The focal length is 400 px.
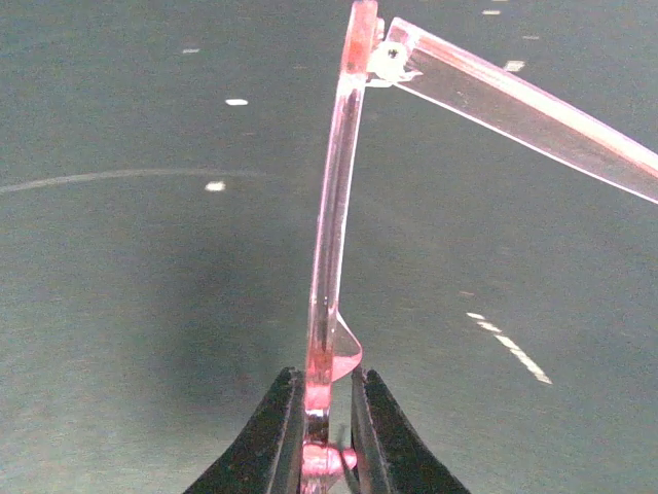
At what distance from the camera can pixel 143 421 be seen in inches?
4.30

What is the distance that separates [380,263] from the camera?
13.1 centimetres

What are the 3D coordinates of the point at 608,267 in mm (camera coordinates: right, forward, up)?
(111, 159, -7)

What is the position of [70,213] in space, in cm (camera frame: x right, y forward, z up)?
(-6.9, 10.6, 1.0)

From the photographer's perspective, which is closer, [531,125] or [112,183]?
[112,183]

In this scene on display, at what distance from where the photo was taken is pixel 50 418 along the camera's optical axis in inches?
4.06

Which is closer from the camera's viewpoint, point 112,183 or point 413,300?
point 112,183

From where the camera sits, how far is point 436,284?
13.6 cm

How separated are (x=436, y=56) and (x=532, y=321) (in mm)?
101

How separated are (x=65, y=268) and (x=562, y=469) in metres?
0.18

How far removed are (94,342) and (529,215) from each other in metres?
0.15

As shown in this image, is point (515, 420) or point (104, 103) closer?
point (104, 103)

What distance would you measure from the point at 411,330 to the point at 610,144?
113 mm

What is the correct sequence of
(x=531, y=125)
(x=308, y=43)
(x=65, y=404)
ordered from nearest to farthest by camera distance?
(x=65, y=404)
(x=308, y=43)
(x=531, y=125)

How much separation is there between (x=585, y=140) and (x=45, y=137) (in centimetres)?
18.3

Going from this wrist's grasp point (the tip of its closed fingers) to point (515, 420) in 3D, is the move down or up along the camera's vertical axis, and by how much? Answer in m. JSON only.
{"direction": "down", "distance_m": 0.028}

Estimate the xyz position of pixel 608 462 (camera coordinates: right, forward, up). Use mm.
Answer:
(109, 156, -83)

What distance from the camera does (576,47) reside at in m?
0.16

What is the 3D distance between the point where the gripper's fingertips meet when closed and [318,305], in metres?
0.03

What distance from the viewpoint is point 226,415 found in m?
0.12

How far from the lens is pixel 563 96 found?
0.15m

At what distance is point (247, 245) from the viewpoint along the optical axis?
11.9 centimetres

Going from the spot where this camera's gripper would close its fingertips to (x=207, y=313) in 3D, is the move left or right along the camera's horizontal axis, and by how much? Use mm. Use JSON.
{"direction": "left", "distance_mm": 36}

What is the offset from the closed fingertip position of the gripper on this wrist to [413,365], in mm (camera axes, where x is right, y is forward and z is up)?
(27, 37, -5)

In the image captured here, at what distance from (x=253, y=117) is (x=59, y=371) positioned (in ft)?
0.29

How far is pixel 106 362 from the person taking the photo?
0.352 feet

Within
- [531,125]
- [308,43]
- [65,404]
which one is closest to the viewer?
[65,404]
